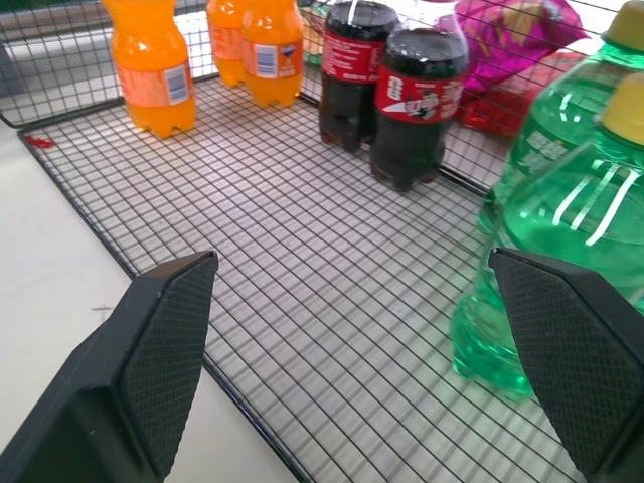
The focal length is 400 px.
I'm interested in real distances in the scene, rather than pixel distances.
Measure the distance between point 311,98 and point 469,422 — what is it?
354 mm

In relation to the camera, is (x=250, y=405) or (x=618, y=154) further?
(x=250, y=405)

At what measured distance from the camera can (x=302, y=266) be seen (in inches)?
10.52

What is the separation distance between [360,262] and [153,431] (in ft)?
0.709

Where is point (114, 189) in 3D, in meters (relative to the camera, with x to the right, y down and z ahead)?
(-0.162, -0.040, 0.314)

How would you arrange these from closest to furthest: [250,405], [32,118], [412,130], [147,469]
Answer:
[147,469] < [250,405] < [412,130] < [32,118]

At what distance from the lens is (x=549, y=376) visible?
0.079m

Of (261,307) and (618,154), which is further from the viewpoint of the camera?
(261,307)

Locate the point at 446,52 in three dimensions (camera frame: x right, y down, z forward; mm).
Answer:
(82, -122, 257)

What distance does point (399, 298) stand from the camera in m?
0.254

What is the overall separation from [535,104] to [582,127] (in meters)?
0.034

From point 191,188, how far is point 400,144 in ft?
0.548

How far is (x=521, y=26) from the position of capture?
1.242 feet

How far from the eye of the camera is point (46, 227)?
0.909ft

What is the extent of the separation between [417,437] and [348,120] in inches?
9.72

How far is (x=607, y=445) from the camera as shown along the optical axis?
65mm

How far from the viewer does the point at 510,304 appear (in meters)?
0.094

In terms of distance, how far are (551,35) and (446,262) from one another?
268 mm

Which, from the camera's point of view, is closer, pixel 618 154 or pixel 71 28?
pixel 618 154

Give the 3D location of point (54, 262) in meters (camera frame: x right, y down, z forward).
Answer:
(-0.171, 0.014, 0.256)

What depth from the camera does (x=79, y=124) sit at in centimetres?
38.1

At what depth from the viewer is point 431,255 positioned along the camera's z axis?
0.282 m

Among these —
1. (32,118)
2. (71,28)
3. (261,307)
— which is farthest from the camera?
(71,28)
